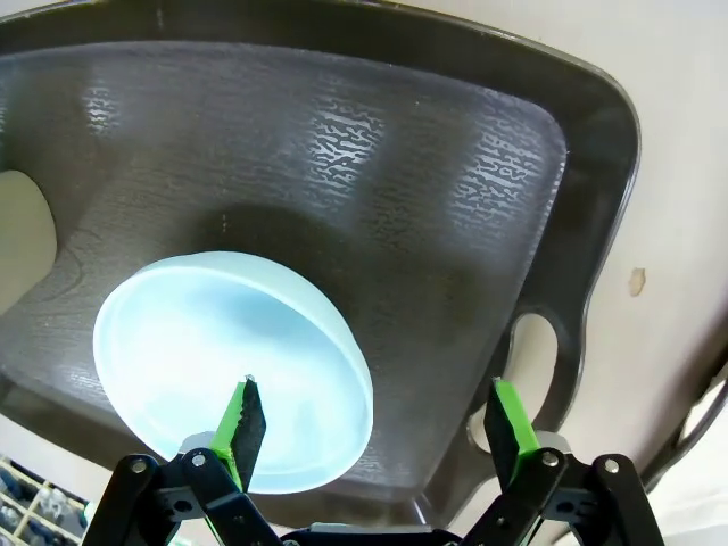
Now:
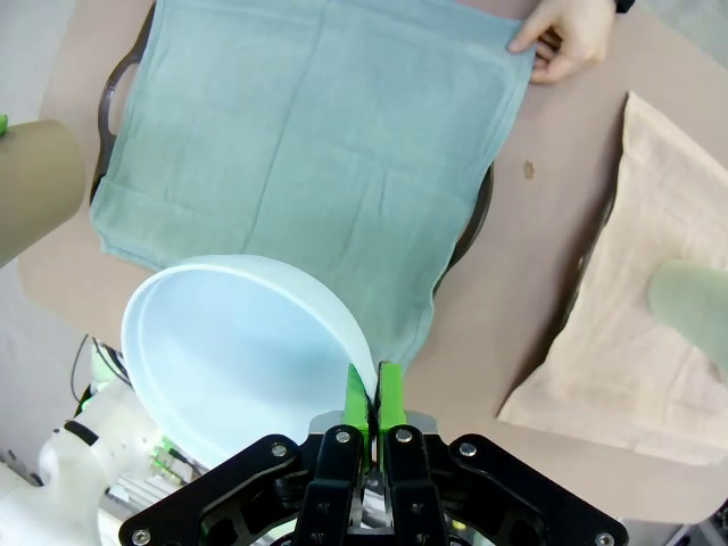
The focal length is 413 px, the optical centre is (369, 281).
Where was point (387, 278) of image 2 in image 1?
[393, 468]
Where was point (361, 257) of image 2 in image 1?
hidden
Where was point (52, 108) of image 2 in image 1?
out of view
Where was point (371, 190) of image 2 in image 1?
hidden
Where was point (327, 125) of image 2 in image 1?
hidden
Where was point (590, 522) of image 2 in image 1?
on the gripper
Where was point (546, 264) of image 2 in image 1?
[642, 407]
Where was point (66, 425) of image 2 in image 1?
out of view
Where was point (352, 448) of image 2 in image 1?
on the gripper
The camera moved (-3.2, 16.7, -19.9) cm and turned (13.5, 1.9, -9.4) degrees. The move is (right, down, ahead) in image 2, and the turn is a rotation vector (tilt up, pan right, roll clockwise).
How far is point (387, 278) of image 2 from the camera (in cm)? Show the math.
Same point in image 1: (393, 468)
Lens distortion: too large to triangulate
Depth ~ 39.8 cm
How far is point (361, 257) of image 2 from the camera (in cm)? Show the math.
Same point in image 1: hidden, so can't triangulate
Depth ~ 39.6 cm
